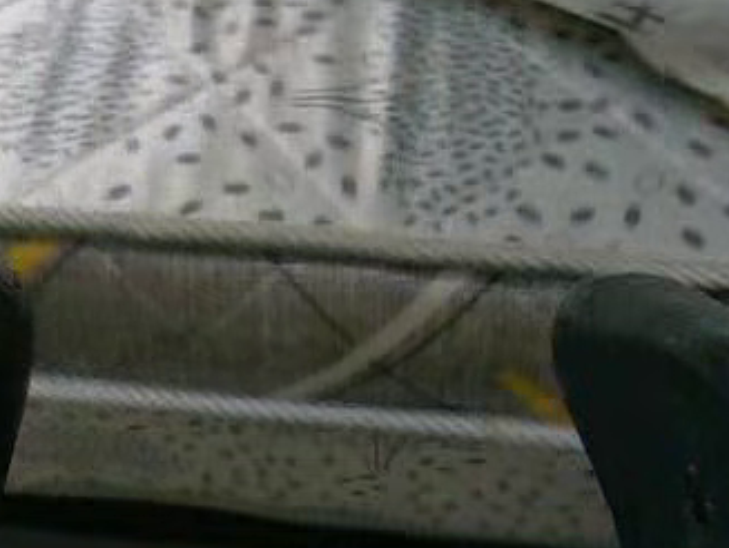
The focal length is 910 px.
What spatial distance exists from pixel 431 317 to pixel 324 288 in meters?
0.038

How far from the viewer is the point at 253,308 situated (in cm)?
32.1

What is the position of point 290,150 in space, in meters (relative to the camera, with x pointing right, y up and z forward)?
(-0.028, 0.045, 0.331)

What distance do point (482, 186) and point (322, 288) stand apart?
6.7 centimetres

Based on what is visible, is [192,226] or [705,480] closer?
[705,480]

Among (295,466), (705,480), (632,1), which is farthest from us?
(295,466)

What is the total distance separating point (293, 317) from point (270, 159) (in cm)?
5.9

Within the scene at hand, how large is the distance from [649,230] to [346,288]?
0.336 feet

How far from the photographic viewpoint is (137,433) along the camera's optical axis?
0.375 m

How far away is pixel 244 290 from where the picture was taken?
0.318 metres

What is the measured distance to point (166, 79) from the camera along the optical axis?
0.349 meters

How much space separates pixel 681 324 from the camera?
8.5 centimetres

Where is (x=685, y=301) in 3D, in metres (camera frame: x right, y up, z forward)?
(0.030, -0.003, 0.091)

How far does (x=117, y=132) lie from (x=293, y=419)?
131 millimetres

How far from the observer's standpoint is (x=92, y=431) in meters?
0.376

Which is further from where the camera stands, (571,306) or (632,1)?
(632,1)

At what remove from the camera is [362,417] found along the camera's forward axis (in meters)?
0.348

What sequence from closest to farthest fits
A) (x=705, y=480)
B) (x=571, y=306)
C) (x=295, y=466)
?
(x=705, y=480) → (x=571, y=306) → (x=295, y=466)

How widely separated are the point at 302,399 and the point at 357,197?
0.081 meters

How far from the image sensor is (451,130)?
0.336 m

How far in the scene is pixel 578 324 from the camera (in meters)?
0.104

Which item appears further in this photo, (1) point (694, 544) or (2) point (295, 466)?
(2) point (295, 466)

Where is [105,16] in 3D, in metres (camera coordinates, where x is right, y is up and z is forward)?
(-0.109, 0.109, 0.369)
